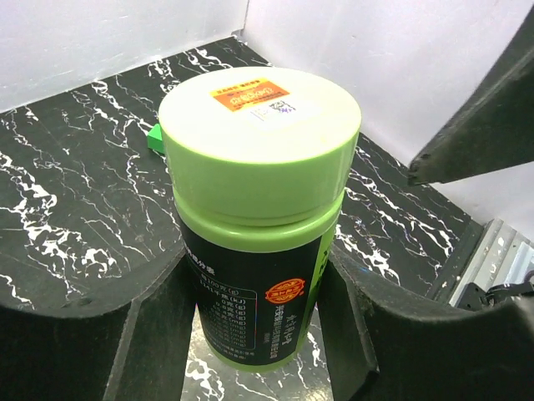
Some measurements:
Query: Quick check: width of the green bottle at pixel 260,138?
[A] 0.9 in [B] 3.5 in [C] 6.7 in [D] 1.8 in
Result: [D] 1.8 in
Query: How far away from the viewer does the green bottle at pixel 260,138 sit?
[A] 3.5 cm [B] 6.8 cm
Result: [B] 6.8 cm
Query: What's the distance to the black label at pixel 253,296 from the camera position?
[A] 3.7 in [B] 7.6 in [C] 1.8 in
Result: [A] 3.7 in
